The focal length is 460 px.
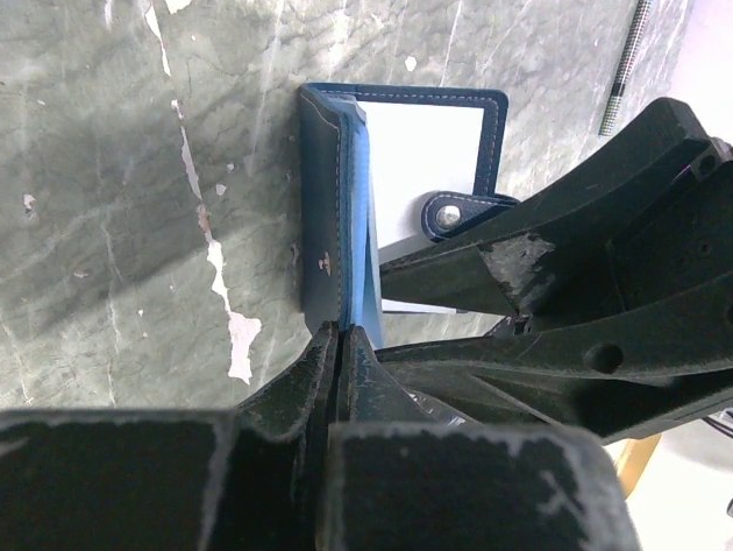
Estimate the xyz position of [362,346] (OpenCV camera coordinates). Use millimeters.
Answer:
(-1, 18, 118)

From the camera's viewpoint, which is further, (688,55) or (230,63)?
(688,55)

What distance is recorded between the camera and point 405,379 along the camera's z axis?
0.159m

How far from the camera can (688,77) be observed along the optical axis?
1.860 ft

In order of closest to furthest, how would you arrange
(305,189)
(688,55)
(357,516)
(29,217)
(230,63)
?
1. (357,516)
2. (29,217)
3. (230,63)
4. (305,189)
5. (688,55)

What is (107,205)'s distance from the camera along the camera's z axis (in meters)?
0.141

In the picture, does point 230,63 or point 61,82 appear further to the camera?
point 230,63

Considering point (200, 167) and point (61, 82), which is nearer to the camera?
point (61, 82)

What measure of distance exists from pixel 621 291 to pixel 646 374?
5.0 centimetres

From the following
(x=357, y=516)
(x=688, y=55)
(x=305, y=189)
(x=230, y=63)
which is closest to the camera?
(x=357, y=516)

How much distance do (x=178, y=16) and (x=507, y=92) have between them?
0.211 metres

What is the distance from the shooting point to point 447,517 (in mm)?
30

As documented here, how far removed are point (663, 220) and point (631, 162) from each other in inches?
0.88

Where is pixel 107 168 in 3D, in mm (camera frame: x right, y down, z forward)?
(-79, -33, 137)

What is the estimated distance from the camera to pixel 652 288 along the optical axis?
14.5cm

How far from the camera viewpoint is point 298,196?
194 millimetres

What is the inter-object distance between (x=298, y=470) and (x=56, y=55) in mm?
130

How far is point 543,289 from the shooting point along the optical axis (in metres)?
0.185

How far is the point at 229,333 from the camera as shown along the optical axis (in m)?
0.192

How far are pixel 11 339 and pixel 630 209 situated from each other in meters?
0.197

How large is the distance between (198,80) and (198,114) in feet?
0.034

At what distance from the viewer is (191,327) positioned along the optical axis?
0.583 ft

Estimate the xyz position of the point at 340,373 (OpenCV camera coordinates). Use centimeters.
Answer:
(-0.6, 2.2, 10.2)
